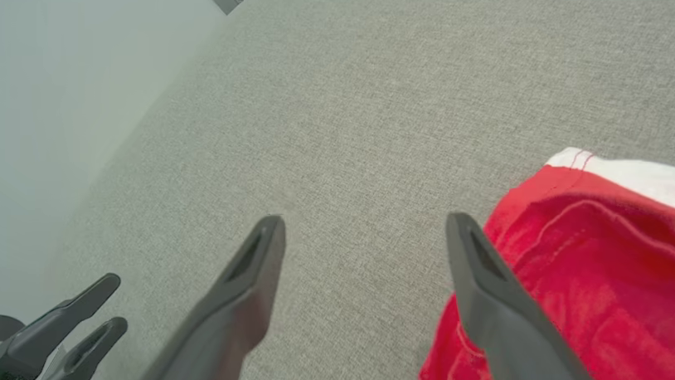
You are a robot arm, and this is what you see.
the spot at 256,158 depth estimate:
14 in
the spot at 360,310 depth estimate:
10 in
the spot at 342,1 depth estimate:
17 in
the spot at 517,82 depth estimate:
11 in
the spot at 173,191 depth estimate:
16 in
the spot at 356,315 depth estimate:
10 in
